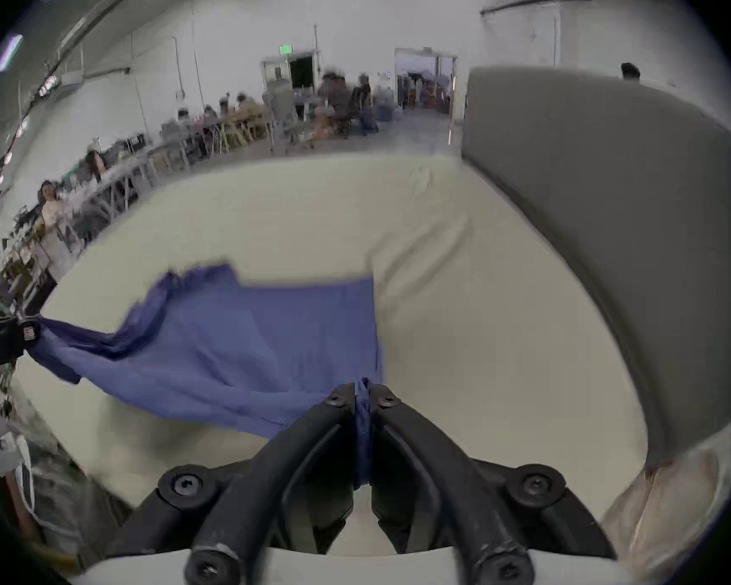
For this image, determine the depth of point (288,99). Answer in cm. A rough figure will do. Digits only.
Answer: 229
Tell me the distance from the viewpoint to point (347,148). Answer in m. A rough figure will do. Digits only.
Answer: 2.68
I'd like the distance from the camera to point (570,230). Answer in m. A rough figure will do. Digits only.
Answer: 0.44
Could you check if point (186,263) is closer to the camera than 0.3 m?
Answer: No
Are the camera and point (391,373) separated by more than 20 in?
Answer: No
